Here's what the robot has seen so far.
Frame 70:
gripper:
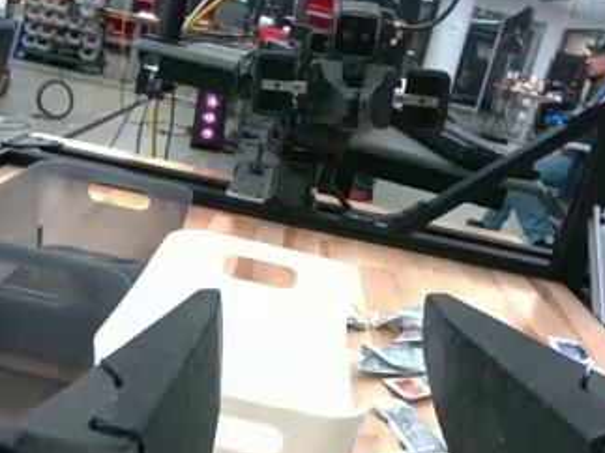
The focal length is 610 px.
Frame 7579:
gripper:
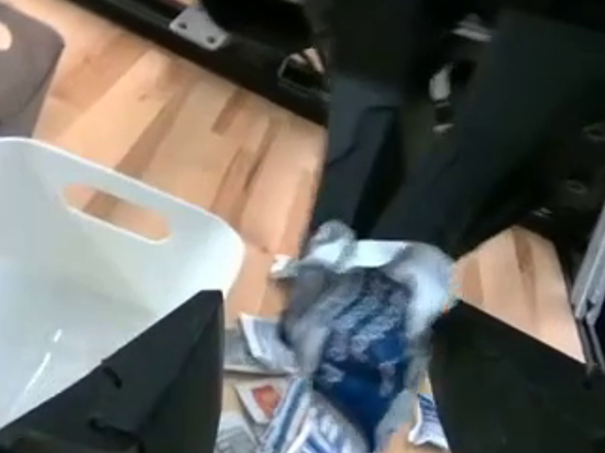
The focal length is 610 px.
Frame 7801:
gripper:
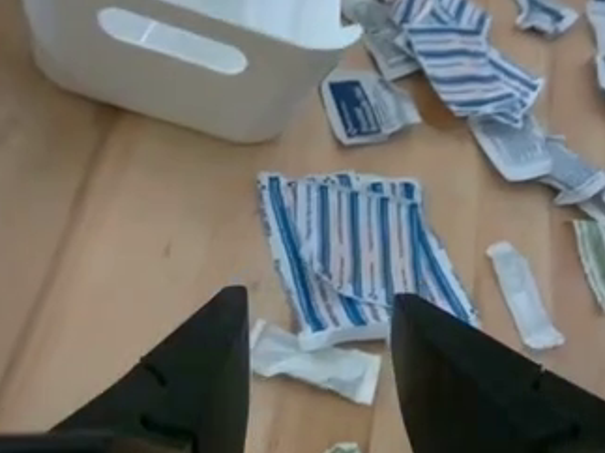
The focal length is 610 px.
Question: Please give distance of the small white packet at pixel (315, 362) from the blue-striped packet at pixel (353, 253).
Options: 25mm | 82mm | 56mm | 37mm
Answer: 56mm

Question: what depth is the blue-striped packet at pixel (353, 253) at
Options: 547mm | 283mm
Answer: 283mm

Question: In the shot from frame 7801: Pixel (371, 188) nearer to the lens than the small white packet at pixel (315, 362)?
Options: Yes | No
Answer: No

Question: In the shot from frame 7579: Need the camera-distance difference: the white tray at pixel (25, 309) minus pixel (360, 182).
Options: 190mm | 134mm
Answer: 190mm

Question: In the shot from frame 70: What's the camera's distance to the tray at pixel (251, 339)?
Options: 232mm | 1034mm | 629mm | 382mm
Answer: 382mm

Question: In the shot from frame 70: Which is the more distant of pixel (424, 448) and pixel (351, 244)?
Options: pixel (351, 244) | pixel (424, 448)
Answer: pixel (351, 244)

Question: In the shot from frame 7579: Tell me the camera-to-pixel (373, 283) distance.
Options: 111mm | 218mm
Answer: 111mm

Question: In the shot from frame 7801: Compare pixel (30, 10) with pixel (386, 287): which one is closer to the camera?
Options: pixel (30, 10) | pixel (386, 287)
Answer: pixel (30, 10)

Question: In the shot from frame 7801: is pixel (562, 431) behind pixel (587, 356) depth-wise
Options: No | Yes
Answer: No

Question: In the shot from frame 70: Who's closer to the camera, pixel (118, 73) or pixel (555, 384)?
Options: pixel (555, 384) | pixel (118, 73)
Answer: pixel (555, 384)

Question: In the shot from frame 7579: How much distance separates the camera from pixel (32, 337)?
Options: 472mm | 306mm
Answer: 306mm

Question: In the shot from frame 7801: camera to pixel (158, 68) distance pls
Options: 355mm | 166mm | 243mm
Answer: 243mm

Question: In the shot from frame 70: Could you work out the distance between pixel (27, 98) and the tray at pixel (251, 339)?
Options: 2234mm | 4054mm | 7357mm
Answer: 4054mm

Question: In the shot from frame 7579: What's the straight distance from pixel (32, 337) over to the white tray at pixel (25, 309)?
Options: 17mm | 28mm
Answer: 17mm

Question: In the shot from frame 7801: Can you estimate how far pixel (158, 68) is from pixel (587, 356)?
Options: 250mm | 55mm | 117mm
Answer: 250mm

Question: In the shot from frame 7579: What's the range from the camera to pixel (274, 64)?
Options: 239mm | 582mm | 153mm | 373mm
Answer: 582mm

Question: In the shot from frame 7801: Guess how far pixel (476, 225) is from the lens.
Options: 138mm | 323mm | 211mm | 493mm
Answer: 323mm

